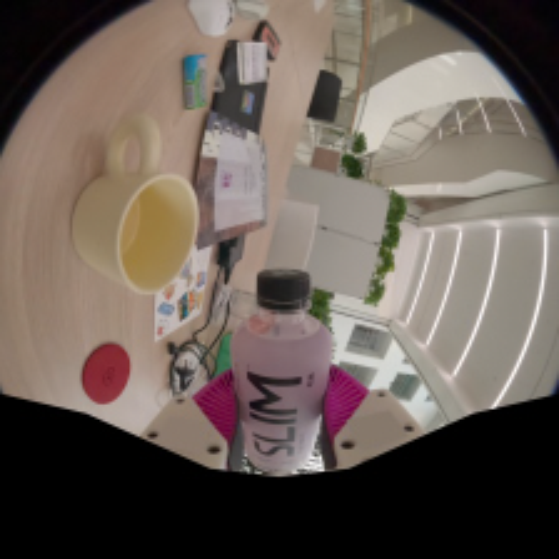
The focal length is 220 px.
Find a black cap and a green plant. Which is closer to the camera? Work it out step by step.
Black cap: at (285, 290), depth ~ 9.4 cm
Green plant: at (390, 243), depth ~ 272.5 cm
Comparison: 9.4 < 272.5
Closer to the camera: black cap
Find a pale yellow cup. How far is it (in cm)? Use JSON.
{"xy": [148, 230], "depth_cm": 17.7}
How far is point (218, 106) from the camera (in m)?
0.234
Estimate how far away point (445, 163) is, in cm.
351.3
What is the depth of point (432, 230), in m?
5.836
